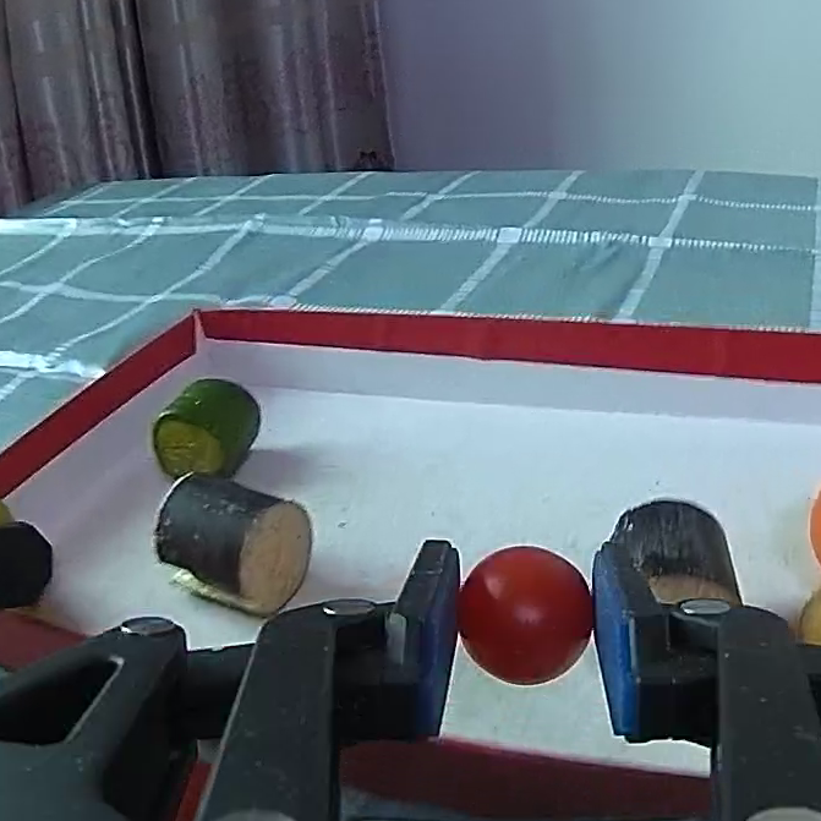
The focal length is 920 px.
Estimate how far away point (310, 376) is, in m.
0.372
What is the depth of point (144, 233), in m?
0.611
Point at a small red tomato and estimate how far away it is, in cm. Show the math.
Pixel: (524, 614)
Endpoints: (524, 546), (524, 685)
Size in the image = 685 - 546 = 139 px
Physical size ≈ 2.0 cm
Depth = focal length × physical size / size in the image = 920 × 2.0 / 139 = 13.2 cm
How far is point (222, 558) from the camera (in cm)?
23.3
